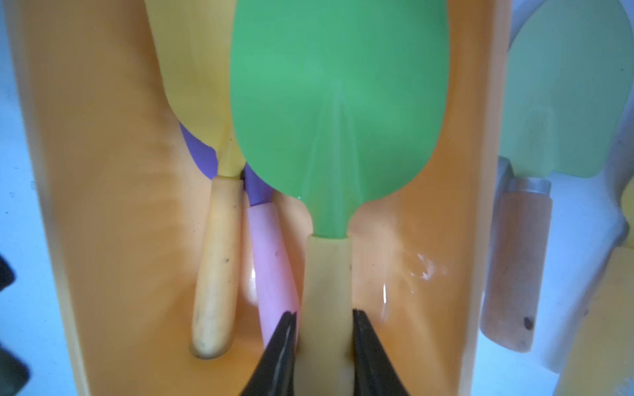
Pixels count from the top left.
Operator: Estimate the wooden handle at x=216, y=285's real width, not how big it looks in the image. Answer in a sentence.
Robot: For the wooden handle at x=216, y=285, the width is 2.0 centimeters.
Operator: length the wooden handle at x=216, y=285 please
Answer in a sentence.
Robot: Lengthwise, the wooden handle at x=216, y=285 comes in at around 9.7 centimeters.
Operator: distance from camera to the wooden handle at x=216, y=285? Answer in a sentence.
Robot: Seen from the camera, the wooden handle at x=216, y=285 lies at a depth of 12.4 centimeters.
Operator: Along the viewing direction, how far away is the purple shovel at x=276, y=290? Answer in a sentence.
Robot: The distance between the lens and the purple shovel at x=276, y=290 is 12.0 centimeters.
